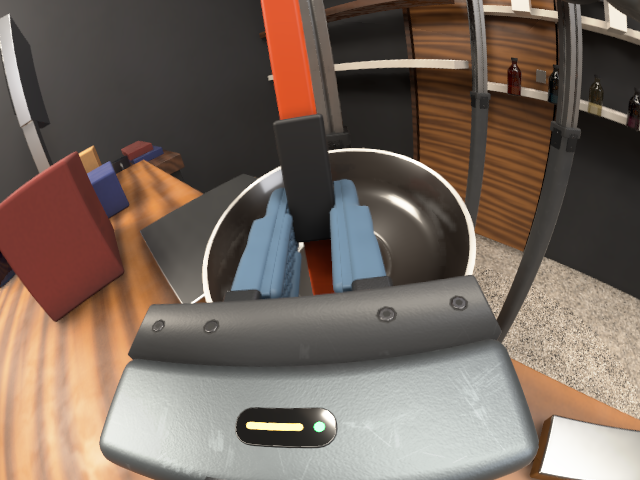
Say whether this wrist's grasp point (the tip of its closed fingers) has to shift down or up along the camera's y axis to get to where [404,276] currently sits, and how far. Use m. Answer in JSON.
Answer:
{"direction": "down", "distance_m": 0.044}

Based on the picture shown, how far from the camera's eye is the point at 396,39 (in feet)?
4.47

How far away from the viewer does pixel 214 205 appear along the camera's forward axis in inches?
13.17

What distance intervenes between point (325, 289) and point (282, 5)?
14.6cm

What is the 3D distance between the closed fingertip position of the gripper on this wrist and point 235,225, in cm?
8.9

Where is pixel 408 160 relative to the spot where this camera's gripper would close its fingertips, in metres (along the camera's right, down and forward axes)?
(0.071, -0.043, 0.050)

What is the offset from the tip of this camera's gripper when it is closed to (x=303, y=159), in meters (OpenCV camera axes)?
(-0.005, -0.017, -0.034)

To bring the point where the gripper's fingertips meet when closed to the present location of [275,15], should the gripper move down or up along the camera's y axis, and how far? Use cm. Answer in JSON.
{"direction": "up", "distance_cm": 7.8}

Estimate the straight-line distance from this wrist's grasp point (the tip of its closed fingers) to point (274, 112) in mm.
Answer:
2144

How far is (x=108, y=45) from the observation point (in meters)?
1.01

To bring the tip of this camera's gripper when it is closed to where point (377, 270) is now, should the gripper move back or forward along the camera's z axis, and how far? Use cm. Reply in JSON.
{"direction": "back", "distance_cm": 6.7}

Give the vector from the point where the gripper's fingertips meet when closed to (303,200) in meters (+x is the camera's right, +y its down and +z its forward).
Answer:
(-0.005, 0.001, -0.025)

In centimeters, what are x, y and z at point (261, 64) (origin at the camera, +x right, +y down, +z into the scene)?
(-43.9, -131.6, 177.4)

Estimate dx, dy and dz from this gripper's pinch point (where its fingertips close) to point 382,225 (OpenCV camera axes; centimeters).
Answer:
(5.2, 0.7, 6.6)

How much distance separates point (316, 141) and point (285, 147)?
0.54 inches

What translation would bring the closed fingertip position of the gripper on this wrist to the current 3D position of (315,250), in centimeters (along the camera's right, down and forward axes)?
(0.0, 2.4, -0.9)

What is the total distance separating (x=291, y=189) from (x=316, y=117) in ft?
0.11

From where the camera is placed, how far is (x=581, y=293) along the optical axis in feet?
3.53

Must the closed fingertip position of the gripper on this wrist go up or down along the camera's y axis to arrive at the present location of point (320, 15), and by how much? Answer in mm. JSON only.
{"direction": "up", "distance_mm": 308}

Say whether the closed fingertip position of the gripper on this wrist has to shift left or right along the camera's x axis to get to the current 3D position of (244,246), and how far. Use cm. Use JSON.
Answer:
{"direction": "left", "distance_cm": 5.8}
